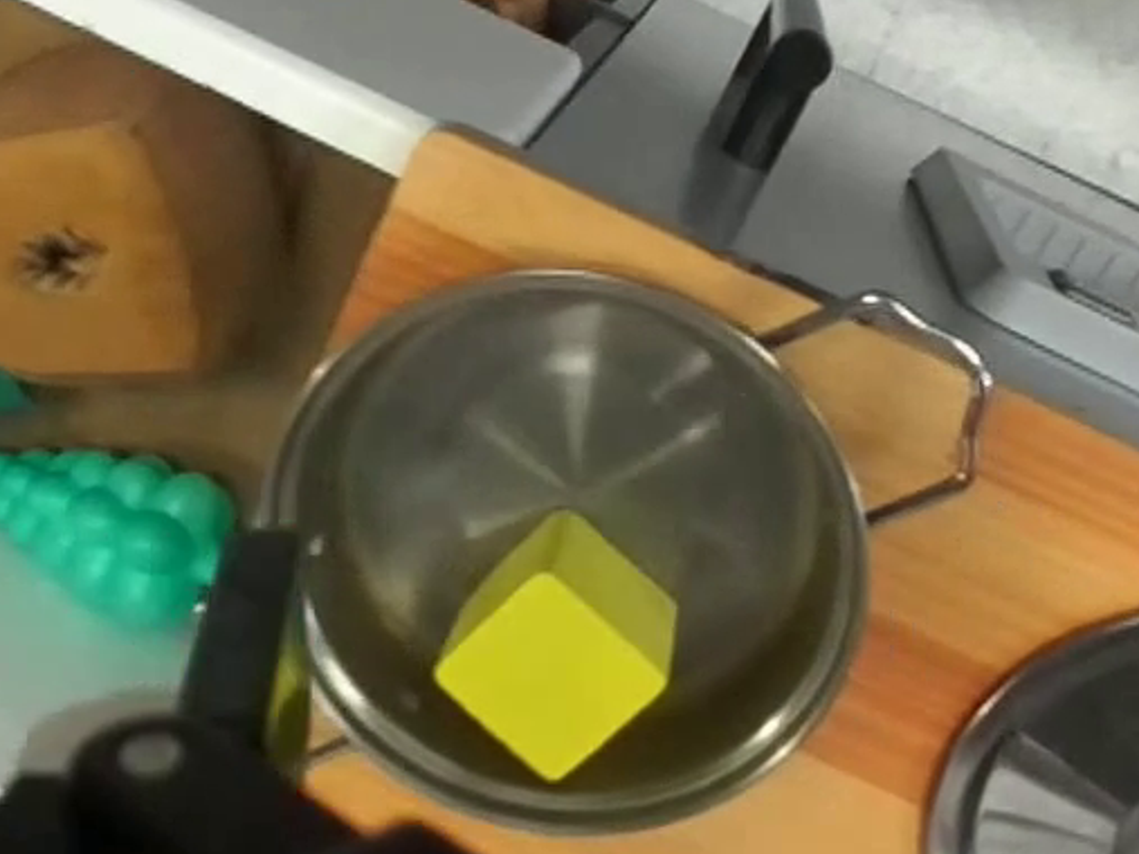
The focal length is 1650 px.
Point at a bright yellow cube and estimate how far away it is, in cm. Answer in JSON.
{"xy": [553, 657], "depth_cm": 27.7}
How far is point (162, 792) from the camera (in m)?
0.105
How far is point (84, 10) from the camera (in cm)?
29.8
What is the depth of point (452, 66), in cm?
35.2
